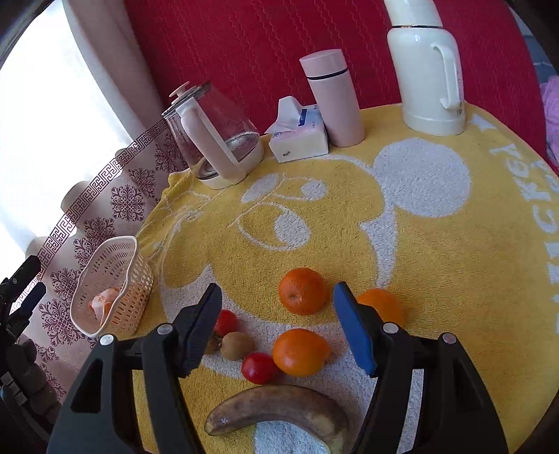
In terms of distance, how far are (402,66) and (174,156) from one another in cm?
88.8

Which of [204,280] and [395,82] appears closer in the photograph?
[204,280]

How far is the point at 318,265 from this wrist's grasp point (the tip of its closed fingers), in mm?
82

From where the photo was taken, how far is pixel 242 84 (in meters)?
0.641

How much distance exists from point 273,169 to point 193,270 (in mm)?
208

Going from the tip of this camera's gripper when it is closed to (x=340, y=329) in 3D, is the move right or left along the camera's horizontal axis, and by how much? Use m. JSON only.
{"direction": "right", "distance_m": 0.049}

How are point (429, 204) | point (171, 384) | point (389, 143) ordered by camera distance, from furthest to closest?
point (389, 143) → point (429, 204) → point (171, 384)

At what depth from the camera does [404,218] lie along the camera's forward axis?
7.52 inches

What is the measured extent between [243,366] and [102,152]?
738 mm

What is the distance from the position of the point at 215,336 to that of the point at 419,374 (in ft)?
0.579

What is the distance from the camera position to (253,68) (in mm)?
595

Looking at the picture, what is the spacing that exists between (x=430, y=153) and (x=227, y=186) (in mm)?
345

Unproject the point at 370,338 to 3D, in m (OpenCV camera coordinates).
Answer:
(0.035, 0.041, 0.069)

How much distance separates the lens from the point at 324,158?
1.050ft

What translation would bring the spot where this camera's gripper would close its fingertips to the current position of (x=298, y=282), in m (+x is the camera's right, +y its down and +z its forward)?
(0.014, 0.004, 0.032)

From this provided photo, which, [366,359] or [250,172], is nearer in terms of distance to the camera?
[366,359]

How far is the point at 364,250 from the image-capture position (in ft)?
0.626

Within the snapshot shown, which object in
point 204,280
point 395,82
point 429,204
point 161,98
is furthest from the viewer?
point 161,98

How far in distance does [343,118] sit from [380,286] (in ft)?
0.818

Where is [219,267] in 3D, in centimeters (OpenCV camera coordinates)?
(-7.2, 4.6, 25.5)

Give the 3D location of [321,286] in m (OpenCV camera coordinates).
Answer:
(0.034, 0.044, 0.162)

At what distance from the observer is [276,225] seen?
0.842 ft

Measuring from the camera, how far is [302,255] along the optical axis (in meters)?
0.216

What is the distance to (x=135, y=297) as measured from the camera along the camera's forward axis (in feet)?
0.760

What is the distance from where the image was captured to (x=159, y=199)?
0.726 m

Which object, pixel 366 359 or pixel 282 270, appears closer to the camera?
pixel 366 359

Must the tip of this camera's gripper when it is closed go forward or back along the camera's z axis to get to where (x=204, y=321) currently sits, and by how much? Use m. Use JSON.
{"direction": "back", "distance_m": 0.043}
